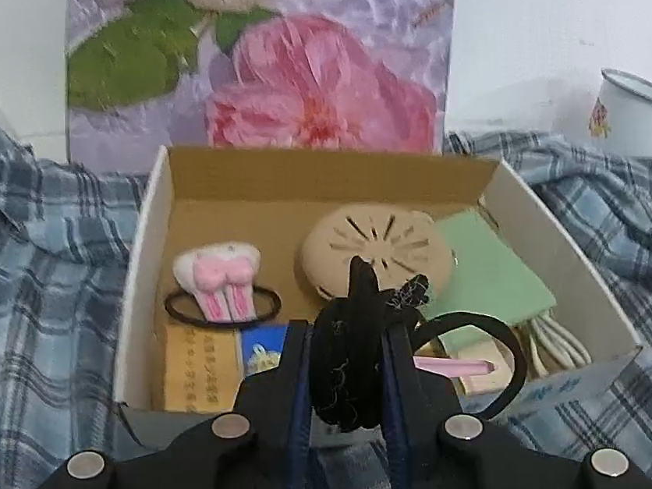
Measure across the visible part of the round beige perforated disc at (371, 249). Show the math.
Actual size ≈ 8.2 cm
Opposite edges: (299, 254), (447, 244)
Size in pixels = √((447 − 299)² + (254 − 244)²) = 148 px
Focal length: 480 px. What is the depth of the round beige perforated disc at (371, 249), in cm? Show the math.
Depth = focal length × actual size ÷ size in pixels = 480 × 8.2 ÷ 148 = 26.6 cm
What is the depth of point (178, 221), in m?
0.289
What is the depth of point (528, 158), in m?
0.371
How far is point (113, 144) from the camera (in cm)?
32.6
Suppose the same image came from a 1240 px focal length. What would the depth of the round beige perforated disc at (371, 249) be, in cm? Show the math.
Depth = focal length × actual size ÷ size in pixels = 1240 × 8.2 ÷ 148 = 68.7 cm
